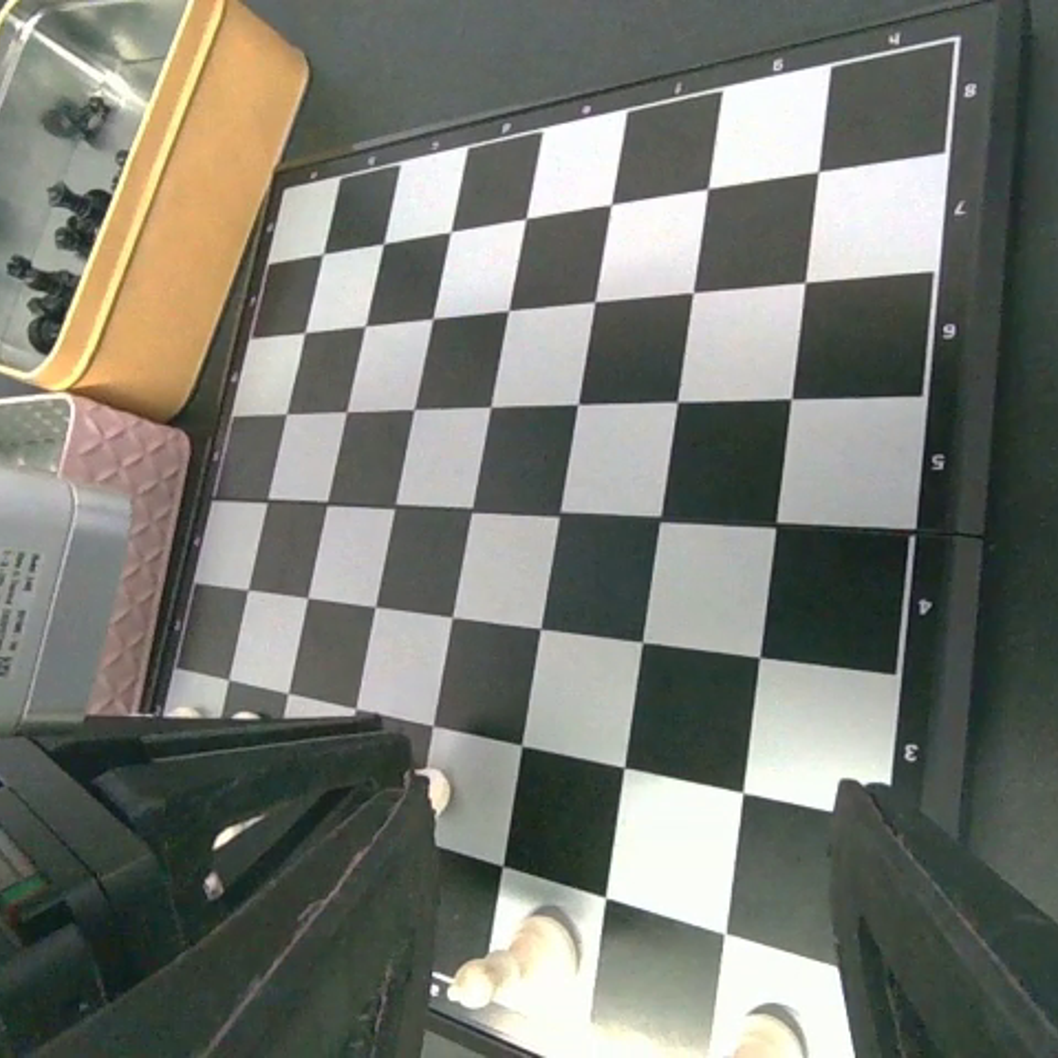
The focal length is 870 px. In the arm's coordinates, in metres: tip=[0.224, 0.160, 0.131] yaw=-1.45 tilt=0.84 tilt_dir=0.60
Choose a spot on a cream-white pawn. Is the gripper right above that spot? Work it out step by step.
Cream-white pawn: at (532, 970)
Spot straight below the gripper: (862, 801)
Error right in the image ≈ -0.076 m
Error up in the image ≈ -0.038 m
Image right, in the arm's axes = (cos(yaw), sin(yaw)) = (cos(-1.45), sin(-1.45)) = (0.121, -0.993)
Image up, in the arm's axes = (-sin(yaw), cos(yaw)) = (0.993, 0.121)
Move = error right × image right + error up × image up = -0.076 × (0.121, -0.993) + (-0.038) × (0.993, 0.121) = (-0.047, 0.071) m
Goal = tip + move = (0.224, 0.160) + (-0.047, 0.071) = (0.177, 0.231) m
Length of the move = √((-0.047)² + 0.071²) = 0.085 m
Lined up (within 0.02 m)? 0.085 ≥ 0.02, so no
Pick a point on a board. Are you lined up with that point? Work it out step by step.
Board: at (600, 457)
Spot straight below the gripper: (862, 801)
Error right in the image ≈ -0.065 m
Error up in the image ≈ 0.090 m
Image right, in the arm's axes = (cos(yaw), sin(yaw)) = (cos(-1.45), sin(-1.45)) = (0.121, -0.993)
Image up, in the arm's axes = (-sin(yaw), cos(yaw)) = (0.993, 0.121)
Move = error right × image right + error up × image up = -0.065 × (0.121, -0.993) + 0.090 × (0.993, 0.121) = (0.082, 0.075) m
Goal = tip + move = (0.224, 0.160) + (0.082, 0.075) = (0.306, 0.235) m
Length of the move = √(0.082² + 0.075²) = 0.111 m
Lined up (within 0.02 m)? 0.111 ≥ 0.02, so no
